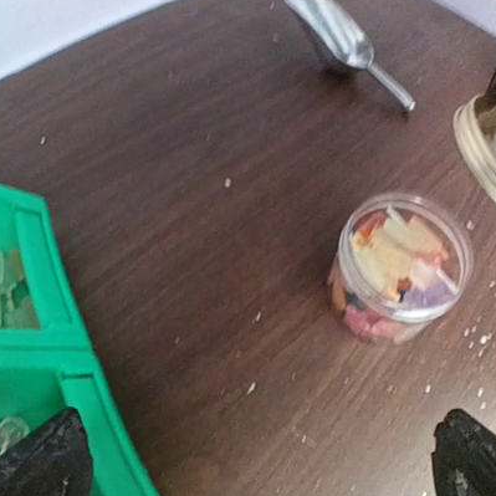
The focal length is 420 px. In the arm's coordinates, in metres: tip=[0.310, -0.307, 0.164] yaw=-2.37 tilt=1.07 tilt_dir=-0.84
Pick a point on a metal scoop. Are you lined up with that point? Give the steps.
Metal scoop: pixel (342, 45)
Going straight down, the gripper lands at: (241, 471)
Offset right in the image ≈ 0.088 m
Offset up in the image ≈ 0.367 m
Image right, in the arm's axes = (cos(yaw), sin(yaw)) = (cos(-2.37), sin(-2.37)) = (-0.717, -0.697)
Image up, in the arm's axes = (-sin(yaw), cos(yaw)) = (0.697, -0.717)
Move = offset right × image right + offset up × image up = 0.088 × (-0.717, -0.697) + 0.367 × (0.697, -0.717) = (0.193, -0.324) m
New position = tip + move = (0.310, -0.307) + (0.193, -0.324) = (0.503, -0.631) m
Length of the move = √(0.193² + (-0.324)²) = 0.377 m
Lined up (within 0.02 m)? 0.377 ≥ 0.02, so no
